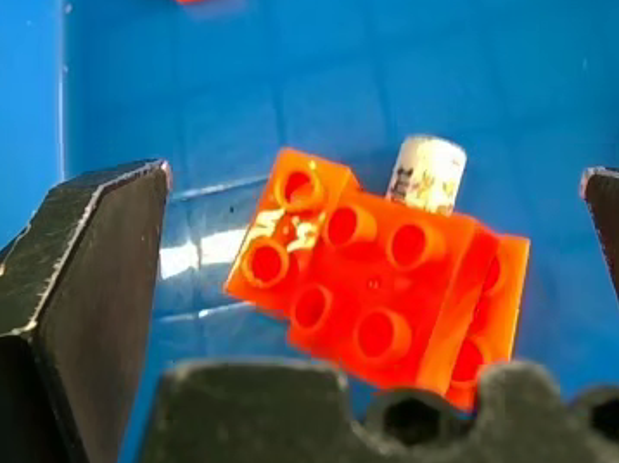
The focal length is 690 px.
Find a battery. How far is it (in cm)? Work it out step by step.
Position in the image: (429, 166)
Edges: (396, 164), (461, 182)
Size in the image = √((461 − 396)² + (182 − 164)²) = 67 px
Physical size ≈ 1.4 cm
Distance from the camera = focal length × physical size / size in the image = 690 × 1.4 / 67 = 14.4 cm
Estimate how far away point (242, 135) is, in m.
0.165
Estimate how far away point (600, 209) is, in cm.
10.7
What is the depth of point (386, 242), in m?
0.120
